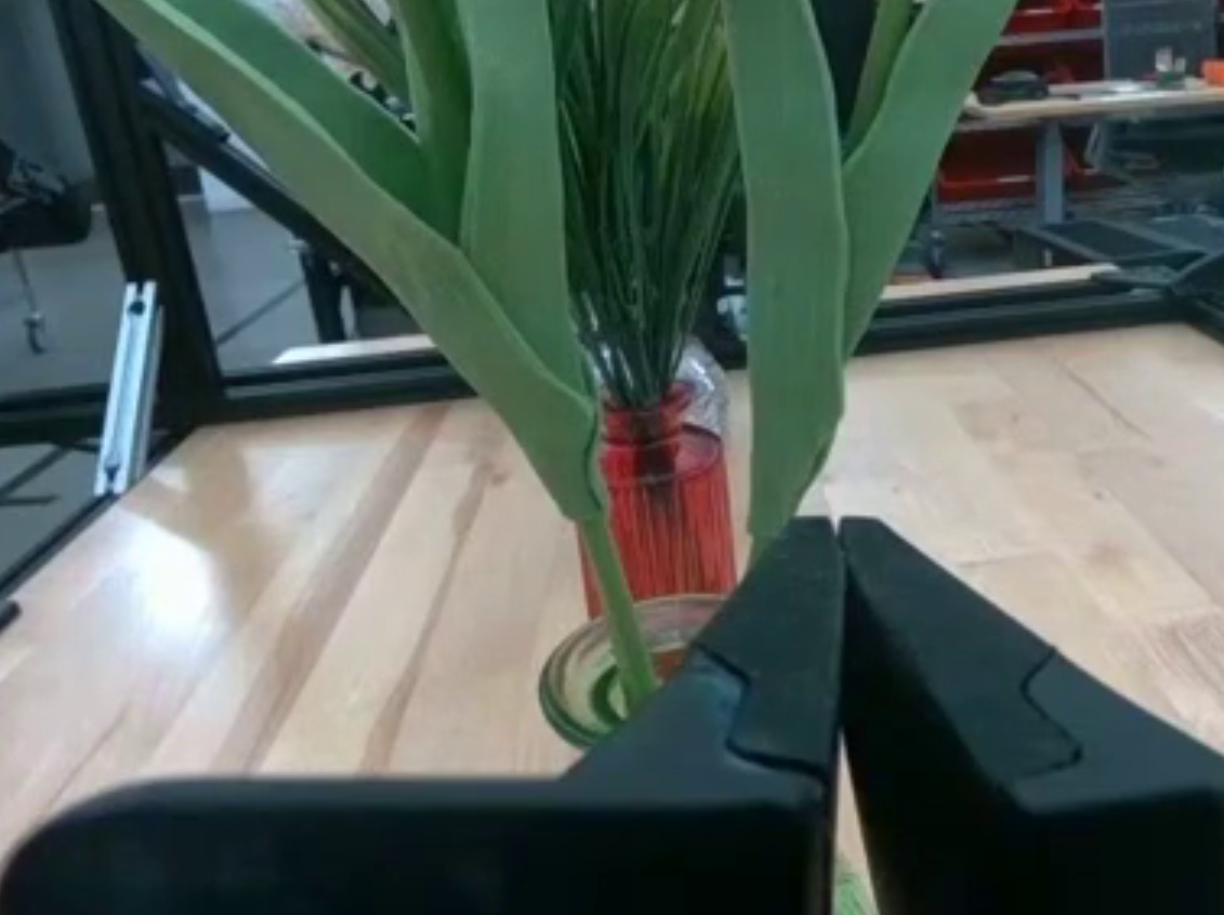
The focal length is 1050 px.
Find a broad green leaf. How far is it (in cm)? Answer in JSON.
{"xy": [771, 27], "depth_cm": 13.4}
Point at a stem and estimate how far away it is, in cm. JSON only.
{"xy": [631, 657], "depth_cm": 17.2}
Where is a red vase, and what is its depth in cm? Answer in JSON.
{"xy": [660, 455], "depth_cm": 33.1}
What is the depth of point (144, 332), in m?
0.690
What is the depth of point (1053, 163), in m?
3.424
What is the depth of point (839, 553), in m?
0.094
